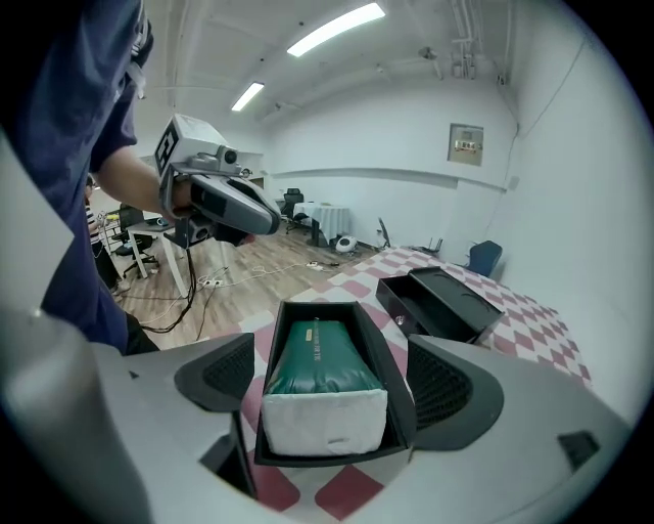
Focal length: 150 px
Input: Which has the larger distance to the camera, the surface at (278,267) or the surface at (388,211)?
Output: surface at (388,211)
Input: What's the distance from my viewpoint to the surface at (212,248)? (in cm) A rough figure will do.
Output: 252
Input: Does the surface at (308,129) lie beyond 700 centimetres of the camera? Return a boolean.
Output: false
